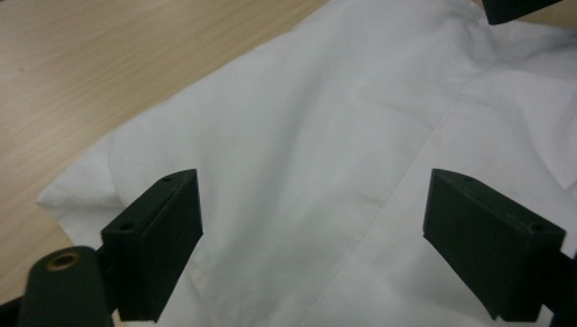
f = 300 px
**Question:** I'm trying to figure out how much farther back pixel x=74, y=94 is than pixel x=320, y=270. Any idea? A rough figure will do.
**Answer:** 65 mm.

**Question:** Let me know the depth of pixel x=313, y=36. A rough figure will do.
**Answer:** 200 mm.

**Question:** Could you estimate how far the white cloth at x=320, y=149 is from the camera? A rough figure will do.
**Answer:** 176 mm.

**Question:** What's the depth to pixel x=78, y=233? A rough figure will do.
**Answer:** 151 mm.

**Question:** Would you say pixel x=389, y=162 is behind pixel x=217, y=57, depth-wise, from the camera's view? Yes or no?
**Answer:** No.

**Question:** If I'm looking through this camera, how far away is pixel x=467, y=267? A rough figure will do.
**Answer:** 79 mm.

